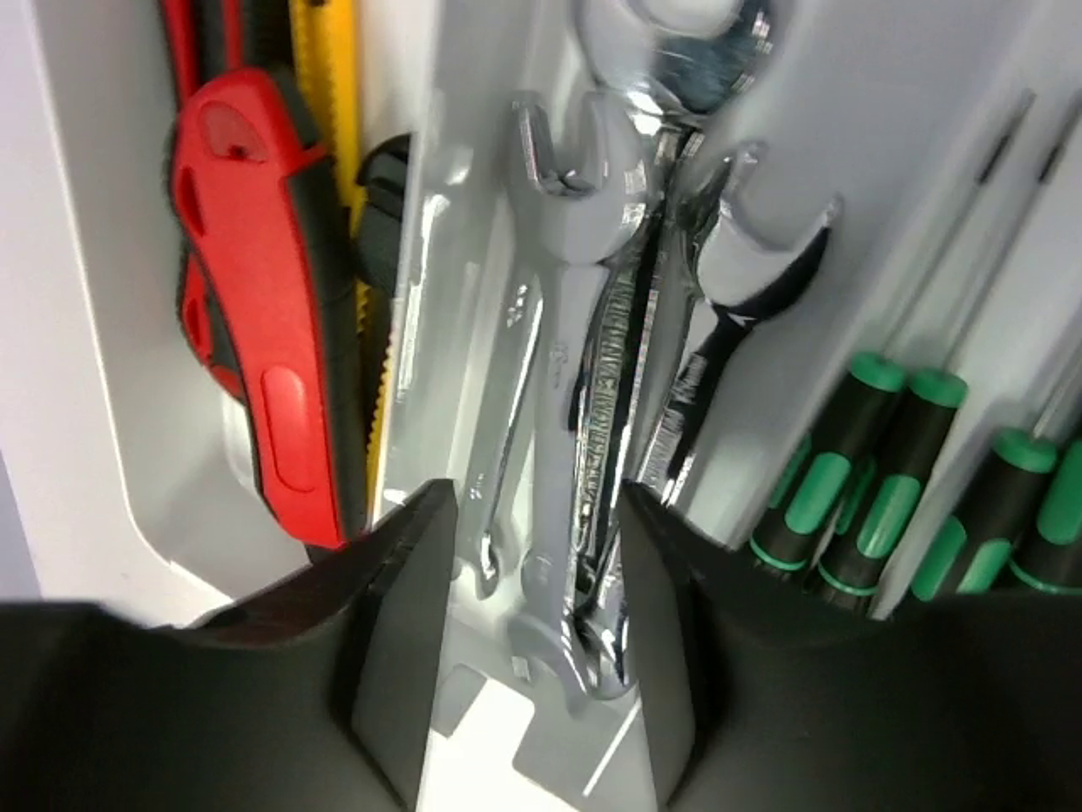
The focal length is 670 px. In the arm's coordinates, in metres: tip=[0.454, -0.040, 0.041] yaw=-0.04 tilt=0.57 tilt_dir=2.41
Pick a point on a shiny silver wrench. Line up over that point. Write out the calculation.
Shiny silver wrench: at (572, 224)
Going straight down, the gripper lands at: (585, 435)
Gap right in the picture ≈ -0.005 m
Gap up in the picture ≈ 0.054 m
Picture right, in the arm's axes = (cos(yaw), sin(yaw)) = (cos(-0.04), sin(-0.04)) = (0.999, -0.040)
Picture up, in the arm's axes = (-sin(yaw), cos(yaw)) = (0.040, 0.999)
Move = gap right * picture right + gap up * picture up = -0.005 * (0.999, -0.040) + 0.054 * (0.040, 0.999) = (-0.003, 0.054) m
Goal = tip + move = (0.454, -0.040) + (-0.003, 0.054) = (0.451, 0.014) m
Length of the move = sqrt((-0.003)^2 + 0.054^2) = 0.054 m
Already lined up (within 0.02 m)? 0.054 >= 0.02, so no
